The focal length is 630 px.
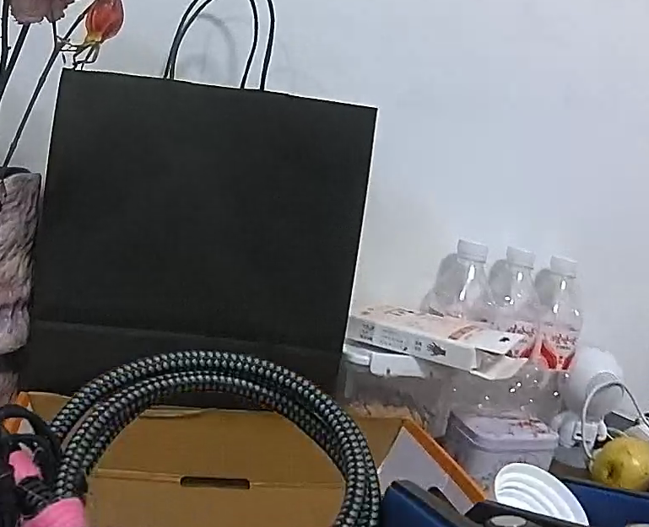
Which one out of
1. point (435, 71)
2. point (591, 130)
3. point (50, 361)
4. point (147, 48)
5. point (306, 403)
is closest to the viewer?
point (306, 403)

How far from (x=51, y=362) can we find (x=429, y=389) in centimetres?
32.6

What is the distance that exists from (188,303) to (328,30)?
0.303 metres

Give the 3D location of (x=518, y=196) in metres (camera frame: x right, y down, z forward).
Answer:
(0.216, -0.077, 0.672)

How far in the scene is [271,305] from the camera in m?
0.498

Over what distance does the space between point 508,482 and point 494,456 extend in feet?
1.258

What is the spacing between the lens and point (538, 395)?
2.175ft

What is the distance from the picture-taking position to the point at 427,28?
0.614m

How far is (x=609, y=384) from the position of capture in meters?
0.654

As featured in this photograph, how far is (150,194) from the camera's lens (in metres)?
0.466

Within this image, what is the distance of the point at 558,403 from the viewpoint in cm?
68.7

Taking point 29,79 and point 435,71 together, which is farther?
point 435,71

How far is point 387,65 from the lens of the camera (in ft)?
2.004

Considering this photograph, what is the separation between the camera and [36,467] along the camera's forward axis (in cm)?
12.4

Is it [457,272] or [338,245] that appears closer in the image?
[338,245]

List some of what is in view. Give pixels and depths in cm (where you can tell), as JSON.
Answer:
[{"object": "cap", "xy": [539, 493], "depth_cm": 19.2}, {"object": "orange cardboard box", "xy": [248, 473], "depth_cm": 50.5}, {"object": "coiled braided cable", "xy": [206, 505]}]

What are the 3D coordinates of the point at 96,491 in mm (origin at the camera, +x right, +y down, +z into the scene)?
(-174, 177, 444)

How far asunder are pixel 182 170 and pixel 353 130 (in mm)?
136
